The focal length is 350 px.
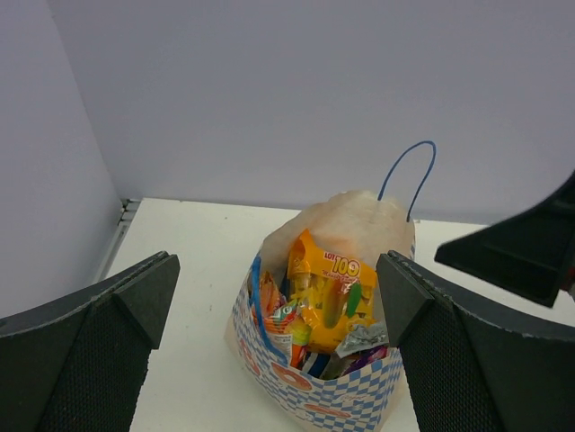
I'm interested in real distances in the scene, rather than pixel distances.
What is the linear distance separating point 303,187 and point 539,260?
22.68 inches

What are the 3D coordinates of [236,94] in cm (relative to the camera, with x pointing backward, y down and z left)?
(-62.0, -21.9, 10.1)

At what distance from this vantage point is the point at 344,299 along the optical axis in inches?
20.31

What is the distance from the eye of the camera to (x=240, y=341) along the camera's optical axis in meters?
0.45

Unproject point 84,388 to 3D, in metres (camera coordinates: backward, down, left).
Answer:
(-0.095, 0.046, 0.057)

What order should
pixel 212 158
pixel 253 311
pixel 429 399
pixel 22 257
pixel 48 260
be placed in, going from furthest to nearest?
pixel 212 158
pixel 48 260
pixel 22 257
pixel 253 311
pixel 429 399

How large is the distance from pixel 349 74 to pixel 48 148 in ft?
1.67

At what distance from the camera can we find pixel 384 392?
36.1 centimetres

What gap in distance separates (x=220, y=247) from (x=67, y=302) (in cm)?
64.2

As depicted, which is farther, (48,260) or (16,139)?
(48,260)

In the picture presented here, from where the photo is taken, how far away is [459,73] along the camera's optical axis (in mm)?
581

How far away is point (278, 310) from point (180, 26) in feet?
1.50

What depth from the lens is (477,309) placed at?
81 millimetres

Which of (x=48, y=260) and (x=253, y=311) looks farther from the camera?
(x=48, y=260)

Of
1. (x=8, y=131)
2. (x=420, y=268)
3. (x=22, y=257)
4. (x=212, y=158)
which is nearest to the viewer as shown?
(x=420, y=268)

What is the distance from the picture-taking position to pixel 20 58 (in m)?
0.49

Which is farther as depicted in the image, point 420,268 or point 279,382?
point 279,382

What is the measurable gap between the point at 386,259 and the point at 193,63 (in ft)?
1.85

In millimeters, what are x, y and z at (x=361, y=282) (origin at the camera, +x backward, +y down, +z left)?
(-536, 97, -104)

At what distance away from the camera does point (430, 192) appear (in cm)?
77.7

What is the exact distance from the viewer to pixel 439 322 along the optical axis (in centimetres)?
7.9

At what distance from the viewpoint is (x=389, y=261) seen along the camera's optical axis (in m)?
0.13

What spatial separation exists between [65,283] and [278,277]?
39.2 cm
